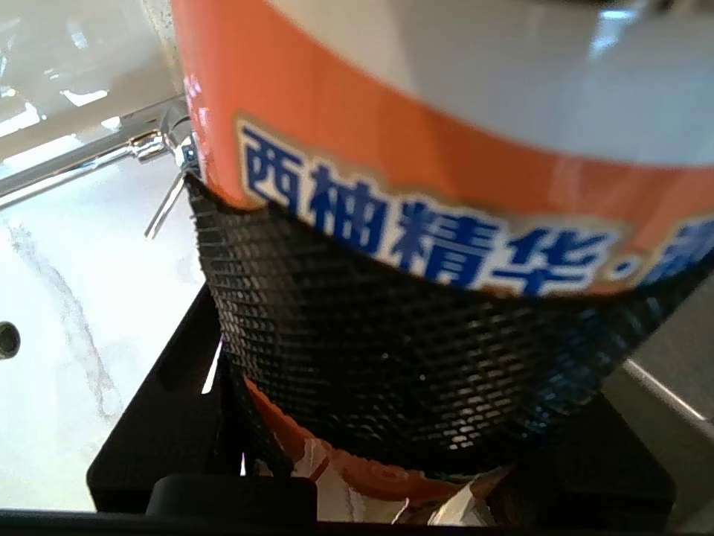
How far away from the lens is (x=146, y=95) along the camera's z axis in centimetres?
44.4

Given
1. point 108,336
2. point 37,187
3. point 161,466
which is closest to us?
point 161,466

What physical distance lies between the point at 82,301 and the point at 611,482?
2.016 ft

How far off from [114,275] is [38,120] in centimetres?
20.3

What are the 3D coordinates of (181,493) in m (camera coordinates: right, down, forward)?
(-0.024, 0.031, 0.064)

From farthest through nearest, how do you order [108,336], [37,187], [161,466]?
[108,336]
[37,187]
[161,466]

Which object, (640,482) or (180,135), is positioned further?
(180,135)

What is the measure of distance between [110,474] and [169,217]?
1.746 feet

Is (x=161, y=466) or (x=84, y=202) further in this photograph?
(x=84, y=202)

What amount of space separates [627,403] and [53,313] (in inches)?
24.43

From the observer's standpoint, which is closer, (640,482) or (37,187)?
(640,482)

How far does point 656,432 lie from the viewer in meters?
0.426

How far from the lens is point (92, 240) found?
0.526 m

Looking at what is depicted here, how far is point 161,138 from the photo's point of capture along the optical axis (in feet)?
1.377

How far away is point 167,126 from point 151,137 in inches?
0.70

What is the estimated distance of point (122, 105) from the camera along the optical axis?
0.441 meters

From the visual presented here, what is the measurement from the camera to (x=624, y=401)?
1.477ft

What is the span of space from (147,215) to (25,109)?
165 millimetres

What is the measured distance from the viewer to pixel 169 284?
0.615 m

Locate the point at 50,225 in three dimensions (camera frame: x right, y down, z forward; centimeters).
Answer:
(-33.2, -4.7, 49.2)

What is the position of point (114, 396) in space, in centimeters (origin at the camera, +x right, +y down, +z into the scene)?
(-35.8, 18.9, 67.5)

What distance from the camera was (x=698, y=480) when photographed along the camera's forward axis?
0.397 metres

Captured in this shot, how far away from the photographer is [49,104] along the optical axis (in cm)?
42.6
